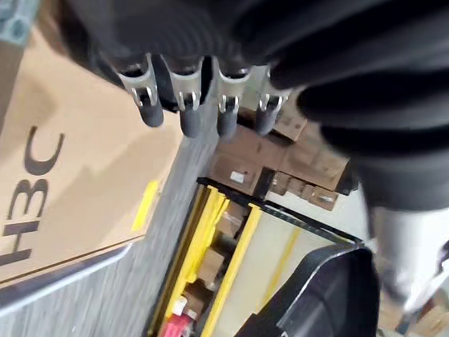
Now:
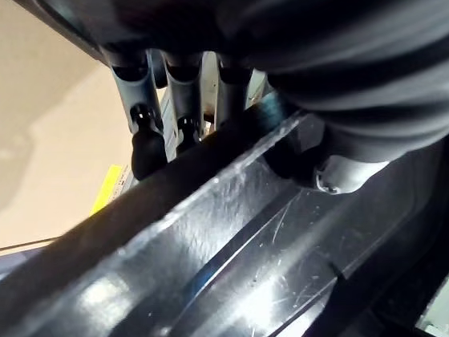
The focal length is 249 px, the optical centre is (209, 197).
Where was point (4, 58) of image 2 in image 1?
[72, 111]
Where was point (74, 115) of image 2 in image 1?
[123, 145]
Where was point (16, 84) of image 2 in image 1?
[81, 129]
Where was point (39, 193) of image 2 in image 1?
[97, 211]
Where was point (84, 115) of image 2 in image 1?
[130, 142]
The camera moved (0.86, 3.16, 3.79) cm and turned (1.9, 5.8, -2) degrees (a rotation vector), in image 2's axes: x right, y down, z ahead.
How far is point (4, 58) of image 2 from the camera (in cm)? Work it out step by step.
Match in image 1: (72, 111)
Lens distortion: small
Corrected for the turn = (72, 111) rotated by (-1.9, -5.8, 2) degrees = (42, 110)
Parallax in y = 110 − 58 = 52 px
Pixels from centre = 110 − 197 = -87 px
Depth = (focal length × move down − pixels from centre × move ahead) / parallax = (249 × 3.16 − (-87) × 3.79) / 52 = (786.84 − (-329.73)) / 52 = 1116.57 / 52 = 21.5 cm
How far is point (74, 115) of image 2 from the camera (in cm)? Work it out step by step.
Match in image 1: (123, 145)
Lens distortion: small
Corrected for the turn = (123, 145) rotated by (-1.9, -5.8, 2) degrees = (96, 148)
Parallax in y = 148 − 115 = 33 px
Pixels from centre = 148 − 197 = -49 px
Depth = (focal length × move down − pixels from centre × move ahead) / parallax = (249 × 3.16 − (-49) × 3.79) / 33 = (786.84 − (-185.71)) / 33 = 972.55 / 33 = 29.5 cm
